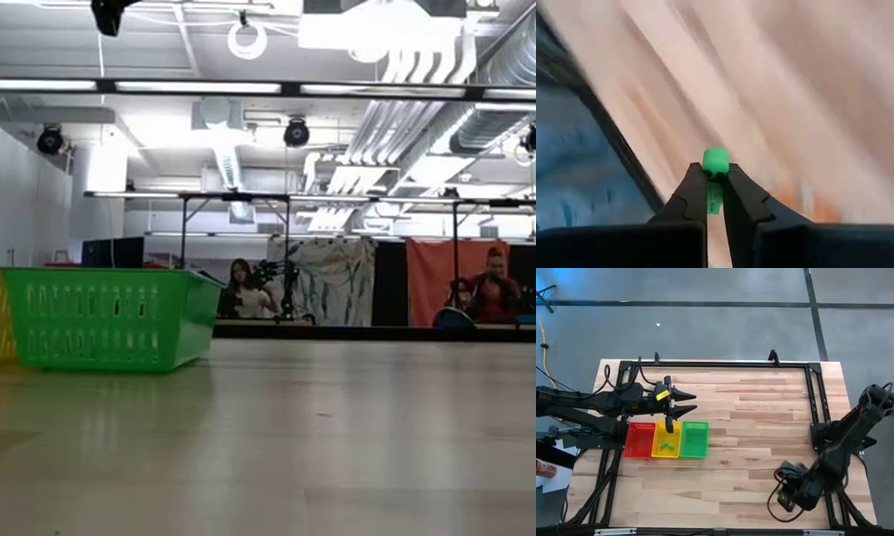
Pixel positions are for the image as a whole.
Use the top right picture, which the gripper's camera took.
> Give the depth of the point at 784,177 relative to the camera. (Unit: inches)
8.7in
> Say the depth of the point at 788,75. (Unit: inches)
8.5in
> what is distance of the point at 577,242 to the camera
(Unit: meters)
0.034m
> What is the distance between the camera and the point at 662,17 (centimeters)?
25.4cm
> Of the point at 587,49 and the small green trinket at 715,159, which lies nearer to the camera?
the small green trinket at 715,159
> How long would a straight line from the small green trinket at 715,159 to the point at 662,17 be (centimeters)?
21.4cm
